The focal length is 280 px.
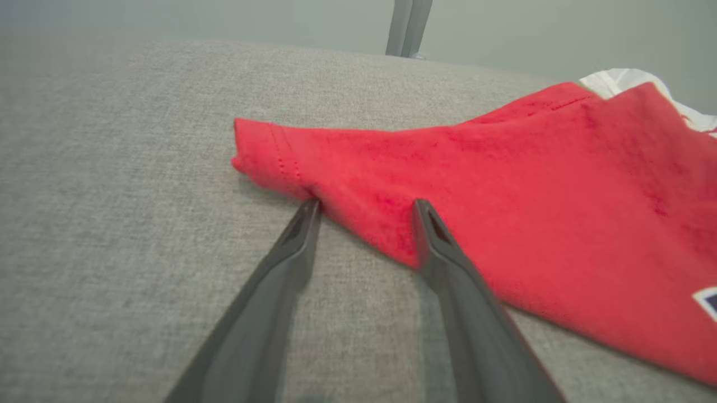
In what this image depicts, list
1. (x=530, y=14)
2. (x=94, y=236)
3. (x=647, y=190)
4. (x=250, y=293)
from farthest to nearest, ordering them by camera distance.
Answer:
(x=530, y=14)
(x=647, y=190)
(x=94, y=236)
(x=250, y=293)

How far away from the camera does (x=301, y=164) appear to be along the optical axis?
105mm

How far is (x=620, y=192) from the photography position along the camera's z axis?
0.393 feet

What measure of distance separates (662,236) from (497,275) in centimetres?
8.1

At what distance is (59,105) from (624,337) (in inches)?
10.17

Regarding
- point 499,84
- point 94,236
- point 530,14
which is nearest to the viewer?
point 94,236

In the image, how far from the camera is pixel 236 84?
0.528ft

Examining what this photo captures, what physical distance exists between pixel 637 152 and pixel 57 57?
1.098 ft

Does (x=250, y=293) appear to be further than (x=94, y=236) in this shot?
No

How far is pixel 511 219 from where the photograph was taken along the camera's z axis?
108 millimetres

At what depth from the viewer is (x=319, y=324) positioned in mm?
81

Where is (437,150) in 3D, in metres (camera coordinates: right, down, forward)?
(0.037, -0.020, 0.127)

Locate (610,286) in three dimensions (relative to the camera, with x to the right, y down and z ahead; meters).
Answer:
(0.090, 0.033, 0.094)

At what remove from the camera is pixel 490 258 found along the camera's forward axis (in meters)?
0.097

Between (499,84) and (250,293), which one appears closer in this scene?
(250,293)

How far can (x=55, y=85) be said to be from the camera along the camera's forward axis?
0.460ft

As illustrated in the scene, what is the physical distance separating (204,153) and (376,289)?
0.093m

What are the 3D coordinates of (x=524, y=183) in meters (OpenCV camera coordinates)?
(0.074, -0.005, 0.120)

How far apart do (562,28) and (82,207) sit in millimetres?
737

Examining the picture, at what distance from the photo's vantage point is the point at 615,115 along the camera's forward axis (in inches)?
5.31

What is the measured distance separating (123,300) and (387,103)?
0.153m

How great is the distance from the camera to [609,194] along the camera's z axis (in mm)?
119

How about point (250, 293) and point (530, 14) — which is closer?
point (250, 293)
